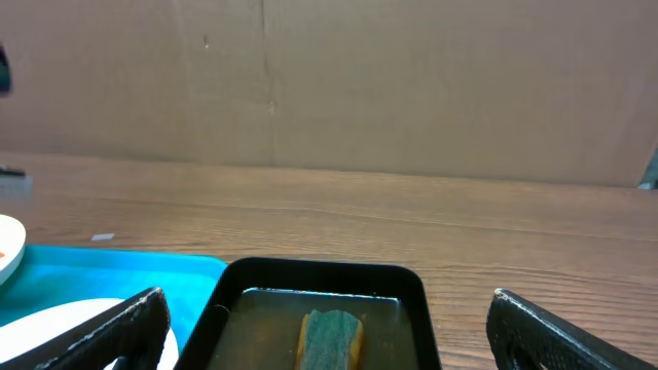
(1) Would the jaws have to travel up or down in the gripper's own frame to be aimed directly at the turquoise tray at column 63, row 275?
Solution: down
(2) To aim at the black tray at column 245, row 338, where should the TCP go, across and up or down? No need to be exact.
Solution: left 71 mm / down 172 mm
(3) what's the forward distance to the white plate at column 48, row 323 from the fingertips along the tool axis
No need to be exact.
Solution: 139 mm
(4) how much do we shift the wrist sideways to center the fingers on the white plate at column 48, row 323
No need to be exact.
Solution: left 244 mm
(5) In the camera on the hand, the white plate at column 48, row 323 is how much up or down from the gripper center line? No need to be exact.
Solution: down 160 mm
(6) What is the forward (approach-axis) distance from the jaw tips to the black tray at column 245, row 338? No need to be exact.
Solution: 135 mm
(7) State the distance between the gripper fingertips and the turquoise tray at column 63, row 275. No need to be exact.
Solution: 396 mm
